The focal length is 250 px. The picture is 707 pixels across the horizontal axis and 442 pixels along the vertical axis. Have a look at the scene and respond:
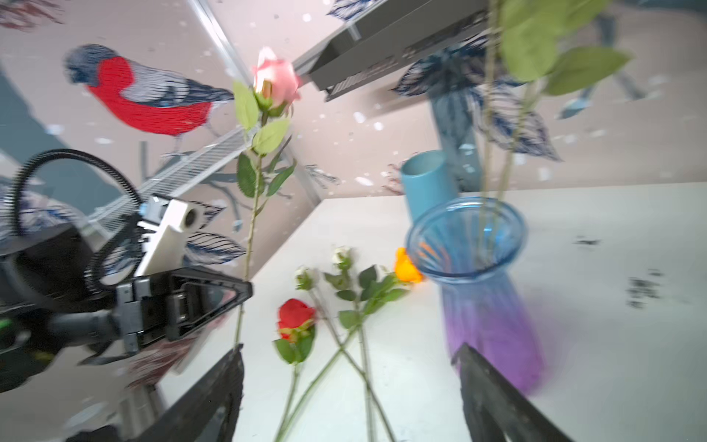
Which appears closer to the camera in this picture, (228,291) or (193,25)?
(228,291)

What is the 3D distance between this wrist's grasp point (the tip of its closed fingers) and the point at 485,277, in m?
0.13

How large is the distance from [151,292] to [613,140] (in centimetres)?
69.9

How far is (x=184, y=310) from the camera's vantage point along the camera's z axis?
0.844ft

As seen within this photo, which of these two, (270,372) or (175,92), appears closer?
(270,372)

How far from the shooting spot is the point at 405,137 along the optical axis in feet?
2.15

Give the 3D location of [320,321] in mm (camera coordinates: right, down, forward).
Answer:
(-67, 206, 526)

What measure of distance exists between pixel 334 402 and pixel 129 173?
2.296 feet

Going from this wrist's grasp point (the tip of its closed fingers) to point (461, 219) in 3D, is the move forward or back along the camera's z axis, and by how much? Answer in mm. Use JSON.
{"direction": "forward", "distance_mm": 162}

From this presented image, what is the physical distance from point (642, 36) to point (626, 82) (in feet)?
0.19

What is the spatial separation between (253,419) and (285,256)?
1.390 ft

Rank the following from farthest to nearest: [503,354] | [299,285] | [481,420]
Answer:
1. [299,285]
2. [503,354]
3. [481,420]

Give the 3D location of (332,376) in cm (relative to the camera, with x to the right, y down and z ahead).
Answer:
(-3.3, 25.4, 42.1)

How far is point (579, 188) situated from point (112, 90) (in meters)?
1.06

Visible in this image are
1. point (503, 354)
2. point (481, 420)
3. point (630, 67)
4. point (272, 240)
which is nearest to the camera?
point (481, 420)

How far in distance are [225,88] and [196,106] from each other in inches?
4.27

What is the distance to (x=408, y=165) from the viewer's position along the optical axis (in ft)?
1.28

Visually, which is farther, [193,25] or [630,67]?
[193,25]

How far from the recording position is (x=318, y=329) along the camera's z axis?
1.685ft

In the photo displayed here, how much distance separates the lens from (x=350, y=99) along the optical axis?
0.68 meters

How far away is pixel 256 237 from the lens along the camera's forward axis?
2.853ft

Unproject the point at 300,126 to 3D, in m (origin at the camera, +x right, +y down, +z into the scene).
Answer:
(-0.177, -0.287, 0.844)

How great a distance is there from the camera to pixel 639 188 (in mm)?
420

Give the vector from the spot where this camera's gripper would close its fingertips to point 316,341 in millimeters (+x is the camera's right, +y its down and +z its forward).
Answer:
(-70, 181, 397)

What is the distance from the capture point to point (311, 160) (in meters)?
0.92

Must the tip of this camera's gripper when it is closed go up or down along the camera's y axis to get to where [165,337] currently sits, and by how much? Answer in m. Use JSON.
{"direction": "down", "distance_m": 0.065}

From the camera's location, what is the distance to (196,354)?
0.64 metres
